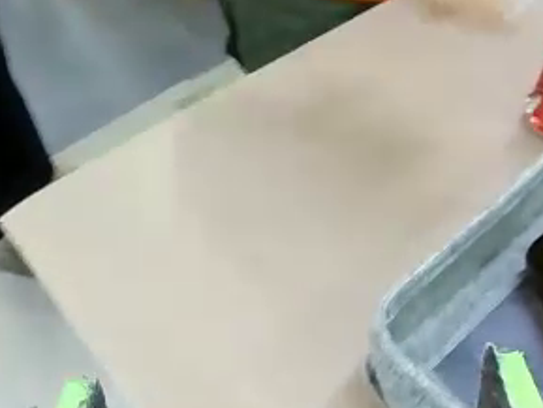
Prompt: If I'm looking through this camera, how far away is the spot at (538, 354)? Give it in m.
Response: 0.456 m

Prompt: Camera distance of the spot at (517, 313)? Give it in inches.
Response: 18.9 in

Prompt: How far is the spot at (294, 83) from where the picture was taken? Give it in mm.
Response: 683 mm

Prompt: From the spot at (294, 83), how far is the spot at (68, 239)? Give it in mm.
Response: 277 mm

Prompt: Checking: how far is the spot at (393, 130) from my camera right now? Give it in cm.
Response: 62.8 cm

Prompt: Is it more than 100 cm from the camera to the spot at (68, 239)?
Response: Nope

